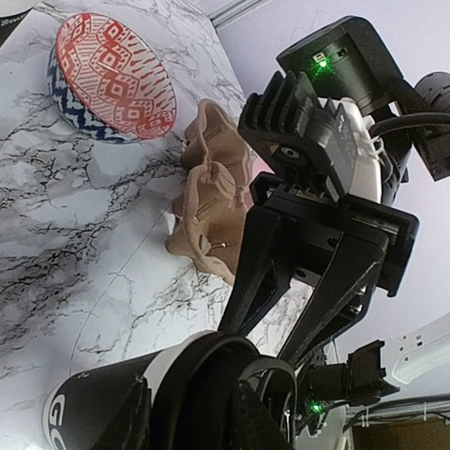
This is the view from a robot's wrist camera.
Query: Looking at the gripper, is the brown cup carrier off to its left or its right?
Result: Right.
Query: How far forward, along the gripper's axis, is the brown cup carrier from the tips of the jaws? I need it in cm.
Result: 23.9 centimetres.
